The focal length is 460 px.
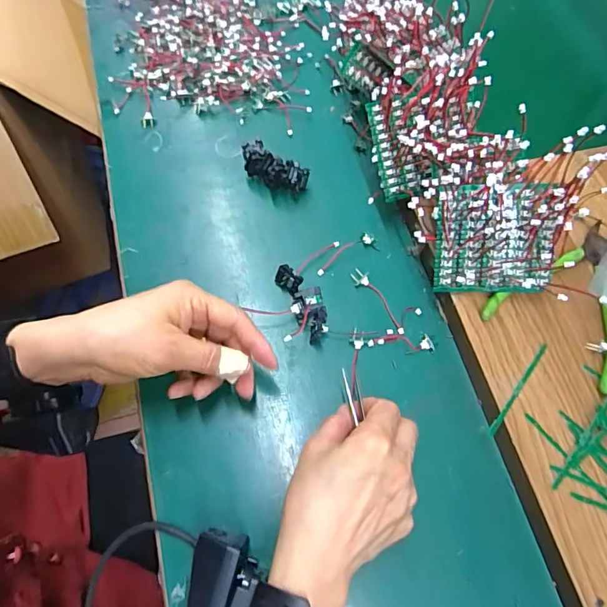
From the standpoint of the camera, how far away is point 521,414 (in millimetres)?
331

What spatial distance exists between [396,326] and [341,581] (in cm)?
19.1

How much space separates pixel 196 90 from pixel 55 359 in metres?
0.323

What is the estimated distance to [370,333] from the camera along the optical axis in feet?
1.226

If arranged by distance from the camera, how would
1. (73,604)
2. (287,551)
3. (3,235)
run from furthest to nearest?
(3,235) → (73,604) → (287,551)

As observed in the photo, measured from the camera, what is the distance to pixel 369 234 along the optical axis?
0.413 m

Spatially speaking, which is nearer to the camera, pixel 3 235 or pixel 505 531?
pixel 505 531

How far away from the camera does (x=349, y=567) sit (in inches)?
10.38

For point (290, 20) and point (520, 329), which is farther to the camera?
point (290, 20)

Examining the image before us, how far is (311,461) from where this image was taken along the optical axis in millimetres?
284

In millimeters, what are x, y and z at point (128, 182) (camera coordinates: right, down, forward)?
(-166, -115, 437)

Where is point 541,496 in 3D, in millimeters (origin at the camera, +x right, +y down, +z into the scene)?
(160, 130, 309)

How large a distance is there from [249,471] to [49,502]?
0.230 meters

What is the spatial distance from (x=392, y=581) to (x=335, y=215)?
293 millimetres

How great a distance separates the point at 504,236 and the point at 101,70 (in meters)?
0.444

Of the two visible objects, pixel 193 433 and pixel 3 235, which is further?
pixel 3 235

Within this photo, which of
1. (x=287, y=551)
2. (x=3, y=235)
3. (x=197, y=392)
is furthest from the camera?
(x=3, y=235)

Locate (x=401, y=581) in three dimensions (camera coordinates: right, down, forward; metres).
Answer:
(0.066, 0.187, 0.309)

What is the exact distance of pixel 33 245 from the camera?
1.730 ft

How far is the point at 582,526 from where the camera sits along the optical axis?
0.989ft

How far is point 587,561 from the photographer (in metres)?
0.293

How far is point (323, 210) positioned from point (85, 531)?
370 millimetres

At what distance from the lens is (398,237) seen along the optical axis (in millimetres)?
417
